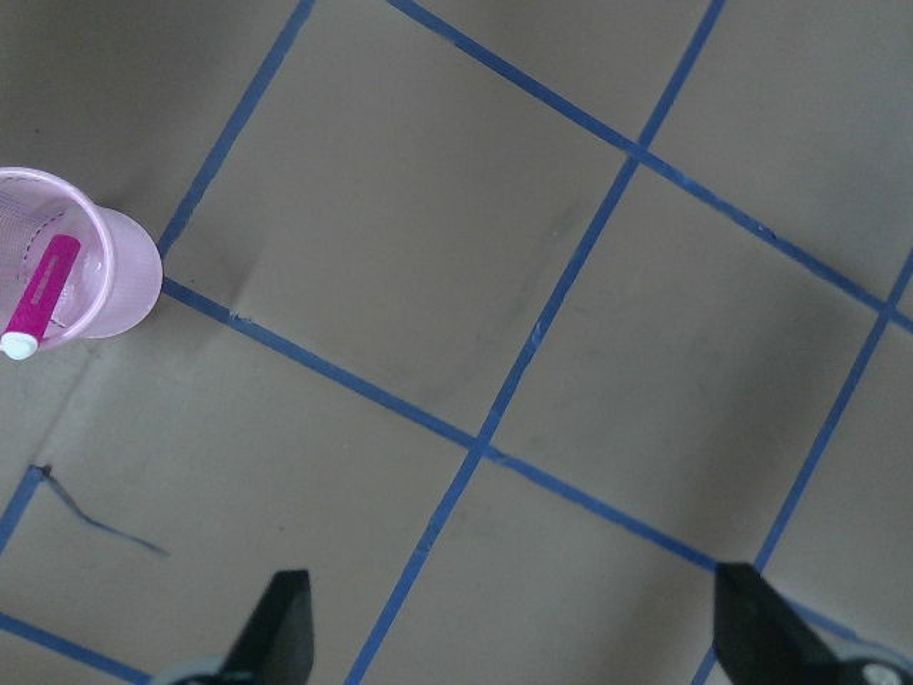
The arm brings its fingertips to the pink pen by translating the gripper twenty-two centimetres left, four centimetres up and sixteen centimetres forward.
